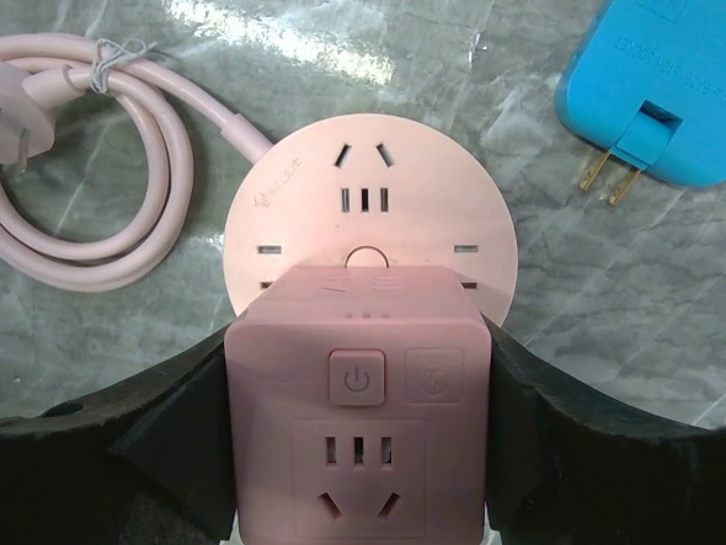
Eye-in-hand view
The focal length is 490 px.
Along the viewing direction, how far away is pixel (17, 33)? (Unit: m) Just the number. -> 0.181
Along the viewing direction, how far away is pixel (561, 139)? (Unit: m) Just the number. -> 0.172
Along the viewing direction, how far away is pixel (425, 295)? (Unit: m) Just the number. -> 0.126
Along the viewing direction, how far away is pixel (339, 208)? (Unit: m) Just the number. -> 0.156
Along the viewing direction, how far away is pixel (6, 272)? (Unit: m) Just the number. -> 0.208
Along the viewing direction, how far away is pixel (90, 453)? (Unit: m) Just the number. -> 0.064
